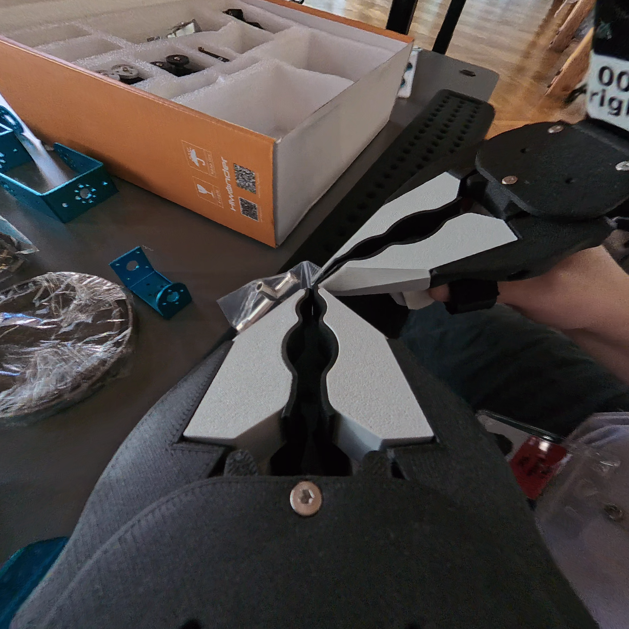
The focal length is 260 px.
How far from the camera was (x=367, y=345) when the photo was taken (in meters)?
0.093

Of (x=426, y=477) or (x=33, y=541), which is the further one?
(x=33, y=541)

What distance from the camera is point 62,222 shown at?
218mm

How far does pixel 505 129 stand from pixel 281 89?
281.5 centimetres

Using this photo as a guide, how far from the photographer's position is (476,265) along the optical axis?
12.0 cm

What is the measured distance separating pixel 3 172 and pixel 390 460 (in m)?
0.386

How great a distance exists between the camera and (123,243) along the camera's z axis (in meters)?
0.215

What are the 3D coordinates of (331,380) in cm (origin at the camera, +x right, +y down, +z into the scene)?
(0.5, 2.0, 8.0)

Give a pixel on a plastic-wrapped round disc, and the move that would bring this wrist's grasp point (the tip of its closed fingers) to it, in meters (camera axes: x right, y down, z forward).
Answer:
(58,340), offset (-0.152, 0.030, 0.005)

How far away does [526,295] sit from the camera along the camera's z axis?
0.495 ft

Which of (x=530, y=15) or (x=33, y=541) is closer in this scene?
(x=33, y=541)

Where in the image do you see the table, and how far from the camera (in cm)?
(190, 238), 22.6 cm

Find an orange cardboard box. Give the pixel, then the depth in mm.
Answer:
[170, 146], 191 mm

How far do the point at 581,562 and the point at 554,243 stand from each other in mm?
211

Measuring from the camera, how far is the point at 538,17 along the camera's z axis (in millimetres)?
4544

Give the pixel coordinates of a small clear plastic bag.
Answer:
(265, 296)

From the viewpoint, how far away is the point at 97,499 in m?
0.054

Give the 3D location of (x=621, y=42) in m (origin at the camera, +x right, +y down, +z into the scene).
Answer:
(0.113, -0.100, 0.097)

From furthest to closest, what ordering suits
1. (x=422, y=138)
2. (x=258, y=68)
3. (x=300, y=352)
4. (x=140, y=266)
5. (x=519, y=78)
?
(x=519, y=78) > (x=422, y=138) > (x=258, y=68) > (x=140, y=266) > (x=300, y=352)

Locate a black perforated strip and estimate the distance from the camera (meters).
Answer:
(425, 153), 0.310 meters

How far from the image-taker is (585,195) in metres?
0.115

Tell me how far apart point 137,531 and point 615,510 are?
281mm
